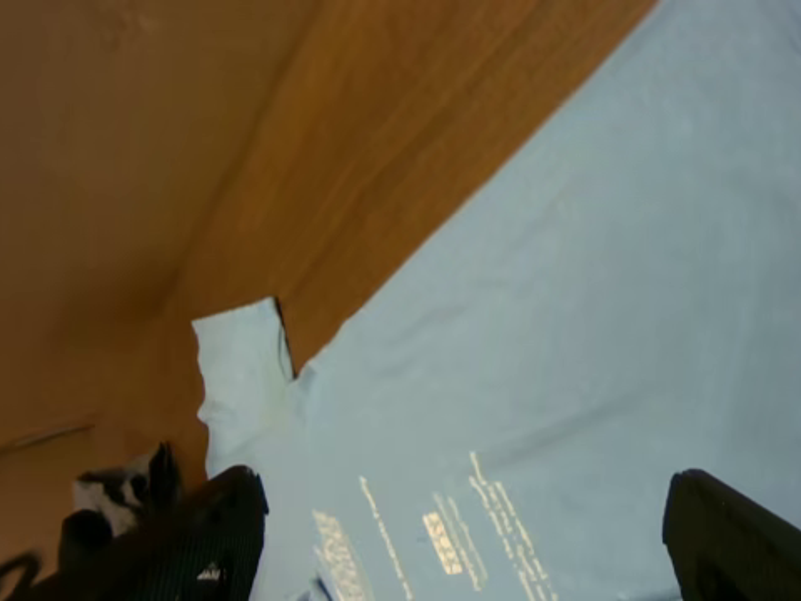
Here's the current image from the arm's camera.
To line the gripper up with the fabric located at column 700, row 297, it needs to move 103 millimetres to the right.
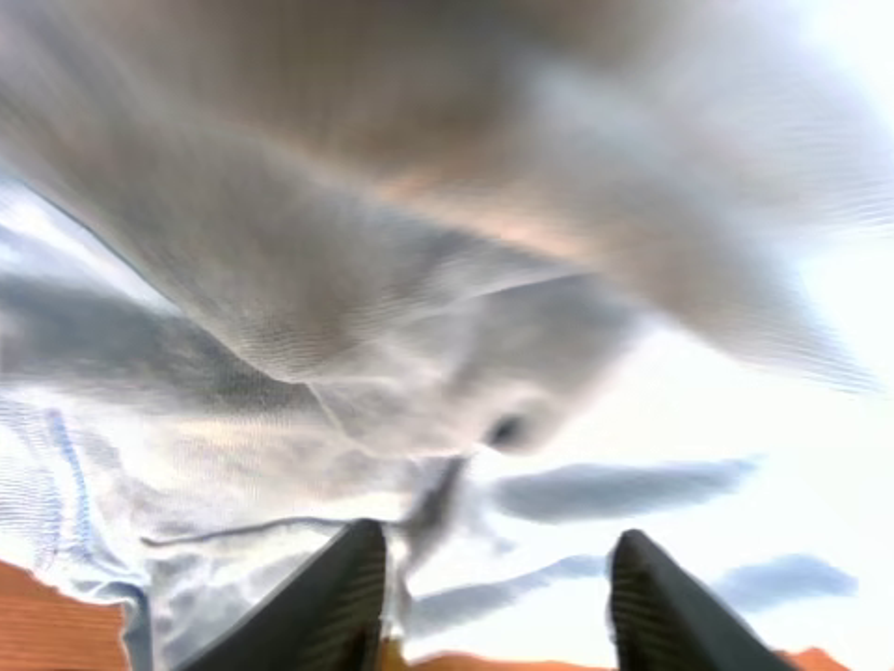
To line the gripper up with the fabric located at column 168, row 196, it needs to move 53 millimetres to the left.
